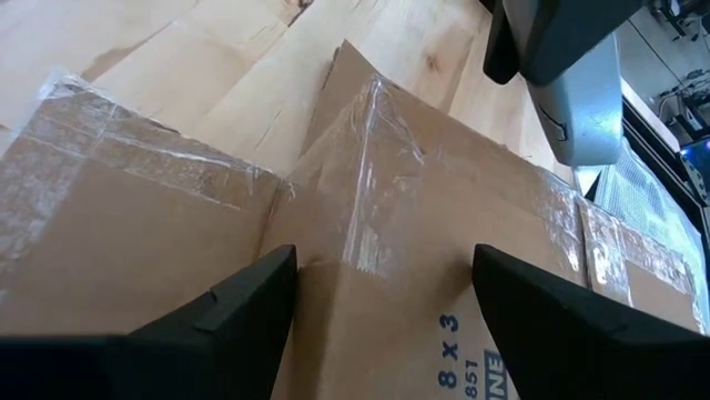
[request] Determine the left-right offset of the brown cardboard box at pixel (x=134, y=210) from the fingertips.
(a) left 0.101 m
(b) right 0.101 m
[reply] a
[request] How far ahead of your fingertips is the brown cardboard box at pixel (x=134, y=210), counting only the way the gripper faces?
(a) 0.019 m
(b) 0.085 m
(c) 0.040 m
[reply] c
